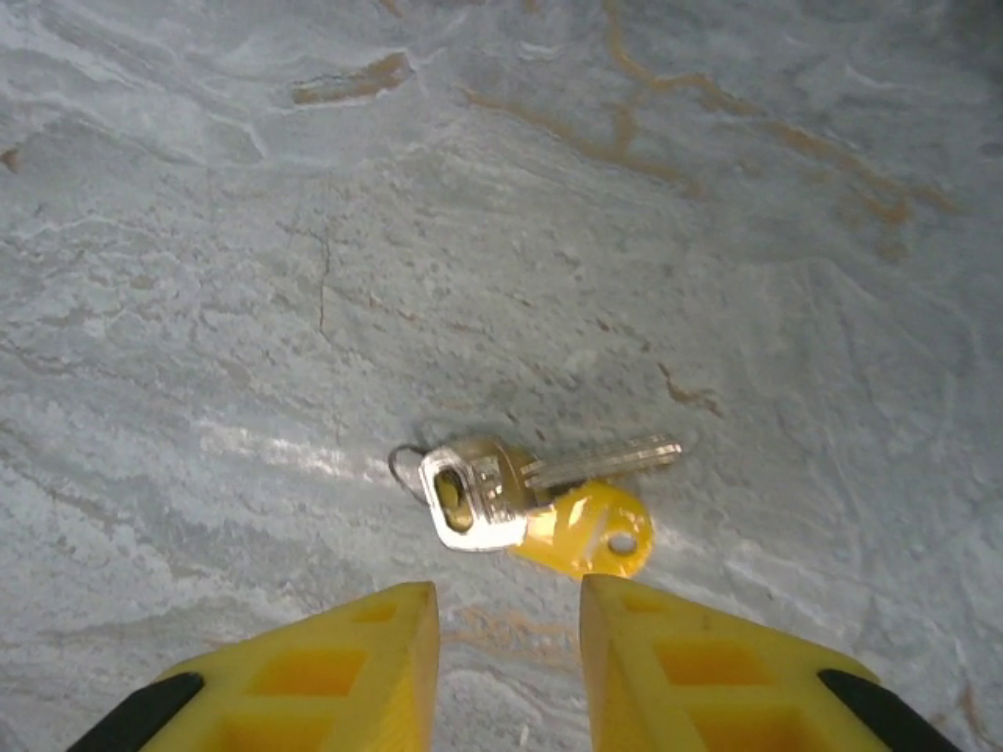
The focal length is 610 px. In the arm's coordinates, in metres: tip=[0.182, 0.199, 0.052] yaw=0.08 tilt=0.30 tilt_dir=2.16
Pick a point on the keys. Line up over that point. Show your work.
Keys: pixel (478, 494)
Going straight down, the gripper lands at: (533, 516)
Gap right in the image ~ -0.012 m
Gap up in the image ~ 0.005 m
Image right, in the arm's axes = (cos(yaw), sin(yaw)) = (cos(0.08), sin(0.08)) = (0.997, 0.080)
Image up, in the arm's axes = (-sin(yaw), cos(yaw)) = (-0.080, 0.997)
Move = gap right * image right + gap up * image up = -0.012 * (0.997, 0.080) + 0.005 * (-0.080, 0.997) = (-0.012, 0.004) m
Target = tip + move = (0.182, 0.199) + (-0.012, 0.004) = (0.170, 0.203) m
Distance to move = sqrt((-0.012)**2 + 0.004**2) = 0.013 m
Lined up before the move (within 0.02 m)? 0.013 < 0.02, so yes
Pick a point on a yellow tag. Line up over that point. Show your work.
Yellow tag: pixel (594, 528)
Going straight down, the gripper lands at: (533, 516)
Gap right in the image ~ 0.012 m
Gap up in the image ~ -0.003 m
Image right, in the arm's axes = (cos(yaw), sin(yaw)) = (cos(0.08), sin(0.08)) = (0.997, 0.080)
Image up, in the arm's axes = (-sin(yaw), cos(yaw)) = (-0.080, 0.997)
Move = gap right * image right + gap up * image up = 0.012 * (0.997, 0.080) + (-0.003) * (-0.080, 0.997) = (0.012, -0.002) m
Target = tip + move = (0.182, 0.199) + (0.012, -0.002) = (0.194, 0.197) m
Distance to move = sqrt(0.012**2 + (-0.002)**2) = 0.012 m
Lined up before the move (within 0.02 m)? 0.012 < 0.02, so yes
